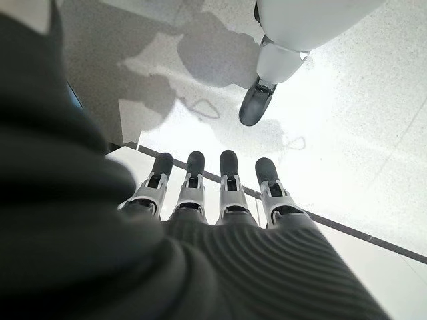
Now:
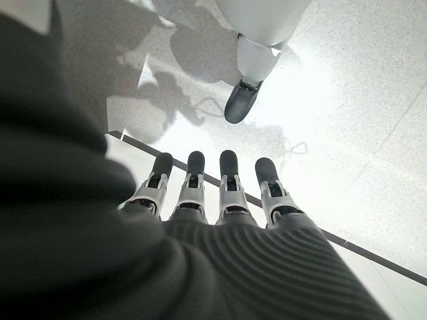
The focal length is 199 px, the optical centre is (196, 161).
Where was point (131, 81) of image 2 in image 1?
[143, 92]
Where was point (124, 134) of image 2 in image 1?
[139, 144]
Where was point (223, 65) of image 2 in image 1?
[235, 69]
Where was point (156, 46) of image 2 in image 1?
[166, 55]
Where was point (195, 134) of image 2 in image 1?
[211, 139]
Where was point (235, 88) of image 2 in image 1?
[249, 91]
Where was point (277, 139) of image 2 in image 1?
[295, 138]
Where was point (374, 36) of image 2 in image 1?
[387, 28]
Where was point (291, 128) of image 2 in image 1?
[309, 126]
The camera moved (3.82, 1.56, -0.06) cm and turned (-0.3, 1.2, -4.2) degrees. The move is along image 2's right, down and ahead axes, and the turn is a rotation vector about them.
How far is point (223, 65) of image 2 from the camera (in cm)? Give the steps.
Match in image 1: (235, 69)
Lens distortion: small
Corrected for the turn = (235, 69) rotated by (0.3, -1.2, 4.2) degrees = (237, 71)
Parallax in x = 237 - 223 = 14 px
Pixels from centre = 237 - 196 = 41 px
Depth = (focal length * move right - pixels from centre * move ahead) / parallax = (199 * 3.82 - 41 * (-0.06)) / 14 = (760.18 - (-2.46)) / 14 = 762.64 / 14 = 54.5 cm
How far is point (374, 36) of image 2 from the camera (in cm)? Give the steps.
Match in image 1: (387, 28)
Lens distortion: too large to triangulate
Estimated depth ≈ 45.9 cm
